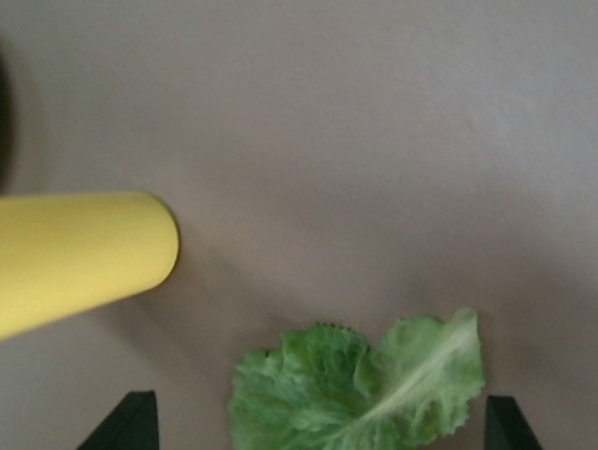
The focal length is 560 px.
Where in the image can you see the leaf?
[357, 418]

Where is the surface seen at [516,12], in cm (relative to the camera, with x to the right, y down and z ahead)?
(10.9, -10.7, 26.6)

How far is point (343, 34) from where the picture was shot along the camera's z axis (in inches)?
11.91

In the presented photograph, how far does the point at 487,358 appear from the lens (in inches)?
11.31

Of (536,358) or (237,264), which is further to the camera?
(237,264)

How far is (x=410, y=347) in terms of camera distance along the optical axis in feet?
0.963

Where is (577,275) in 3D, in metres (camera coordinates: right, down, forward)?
(0.139, 0.025, 0.265)

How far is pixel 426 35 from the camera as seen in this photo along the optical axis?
28.5cm

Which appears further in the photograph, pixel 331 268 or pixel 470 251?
pixel 331 268

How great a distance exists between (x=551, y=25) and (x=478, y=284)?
0.445 ft

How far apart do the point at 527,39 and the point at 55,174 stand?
305 millimetres

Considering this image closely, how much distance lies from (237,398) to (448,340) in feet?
0.446

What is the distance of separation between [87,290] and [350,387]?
14.7cm

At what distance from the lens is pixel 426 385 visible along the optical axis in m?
0.283

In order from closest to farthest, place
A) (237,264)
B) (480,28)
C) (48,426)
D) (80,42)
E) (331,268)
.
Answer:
(480,28) < (331,268) < (237,264) < (80,42) < (48,426)

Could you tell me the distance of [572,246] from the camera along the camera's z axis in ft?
0.869

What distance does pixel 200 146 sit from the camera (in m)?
0.343

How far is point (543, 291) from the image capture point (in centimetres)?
27.3
